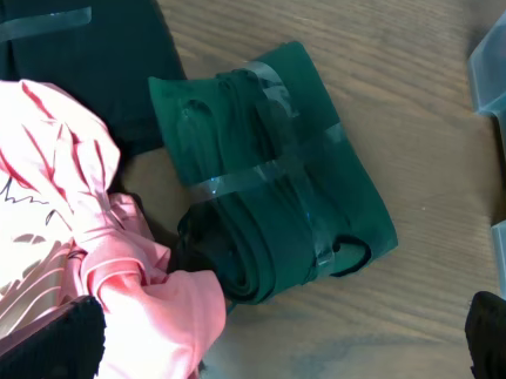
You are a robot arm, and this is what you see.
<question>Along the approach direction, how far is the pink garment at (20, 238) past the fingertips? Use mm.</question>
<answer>113</answer>
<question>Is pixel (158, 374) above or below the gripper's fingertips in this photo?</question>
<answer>Below.</answer>
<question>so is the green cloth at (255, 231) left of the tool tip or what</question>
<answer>Yes.</answer>
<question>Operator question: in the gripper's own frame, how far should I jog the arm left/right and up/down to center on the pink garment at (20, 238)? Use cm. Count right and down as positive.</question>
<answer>[-15.0, 5.7]</answer>
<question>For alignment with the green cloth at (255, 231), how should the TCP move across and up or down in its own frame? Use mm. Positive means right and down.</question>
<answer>[-13, 59]</answer>
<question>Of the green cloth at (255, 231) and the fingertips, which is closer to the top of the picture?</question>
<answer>The green cloth at (255, 231).</answer>
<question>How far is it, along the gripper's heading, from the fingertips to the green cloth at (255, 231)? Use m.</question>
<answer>0.124</answer>
